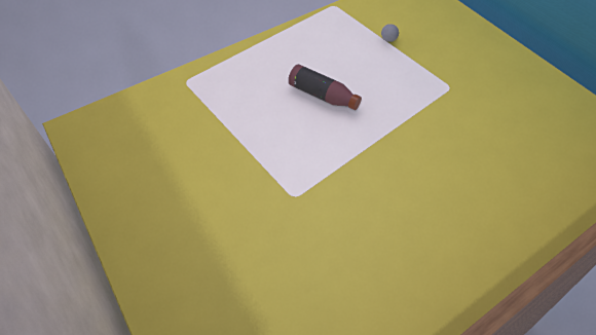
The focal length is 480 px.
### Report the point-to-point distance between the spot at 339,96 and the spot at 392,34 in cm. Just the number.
23.2

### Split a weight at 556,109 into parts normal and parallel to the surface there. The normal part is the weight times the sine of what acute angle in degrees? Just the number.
90

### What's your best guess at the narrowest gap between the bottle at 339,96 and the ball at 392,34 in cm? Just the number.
18.8

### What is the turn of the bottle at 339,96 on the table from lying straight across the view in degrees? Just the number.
34

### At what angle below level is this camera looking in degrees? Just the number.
55

